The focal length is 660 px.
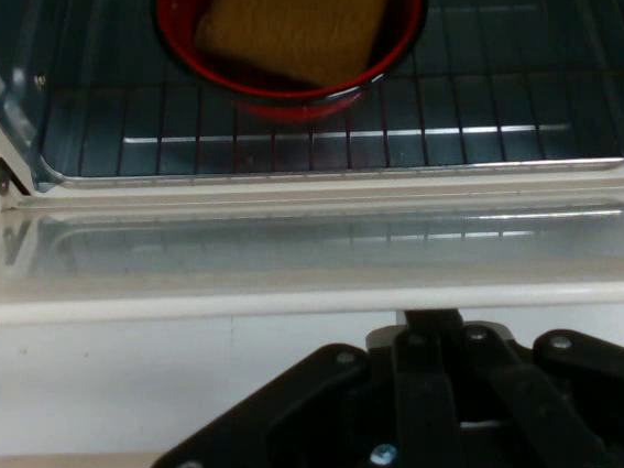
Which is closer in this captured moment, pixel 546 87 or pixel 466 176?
pixel 466 176

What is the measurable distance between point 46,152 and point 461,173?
258 millimetres

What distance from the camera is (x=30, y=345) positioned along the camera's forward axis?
41.4 cm

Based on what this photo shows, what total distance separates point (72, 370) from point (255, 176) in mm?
161

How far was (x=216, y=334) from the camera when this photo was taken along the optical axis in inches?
16.30

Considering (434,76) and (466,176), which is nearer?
(466,176)

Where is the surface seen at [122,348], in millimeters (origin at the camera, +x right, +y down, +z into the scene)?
(-116, 70, 412)

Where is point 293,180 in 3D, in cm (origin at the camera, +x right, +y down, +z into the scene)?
(-1.1, -3.3, 40.1)

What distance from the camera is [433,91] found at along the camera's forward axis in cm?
47.5

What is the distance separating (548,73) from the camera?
0.477 m

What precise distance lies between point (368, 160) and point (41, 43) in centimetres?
22.1

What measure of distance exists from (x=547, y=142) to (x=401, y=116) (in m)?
0.100

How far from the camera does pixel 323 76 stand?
15.92 inches

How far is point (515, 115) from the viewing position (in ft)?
1.522

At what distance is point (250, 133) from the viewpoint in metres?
0.466

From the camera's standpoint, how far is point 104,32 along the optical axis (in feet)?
1.652

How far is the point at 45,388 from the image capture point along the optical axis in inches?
15.81

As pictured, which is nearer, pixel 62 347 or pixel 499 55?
pixel 62 347

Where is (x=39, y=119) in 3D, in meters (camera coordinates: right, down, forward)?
(-0.169, -0.071, 0.418)

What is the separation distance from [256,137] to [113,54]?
0.419 feet

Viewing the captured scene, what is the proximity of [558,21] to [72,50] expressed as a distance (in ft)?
1.156
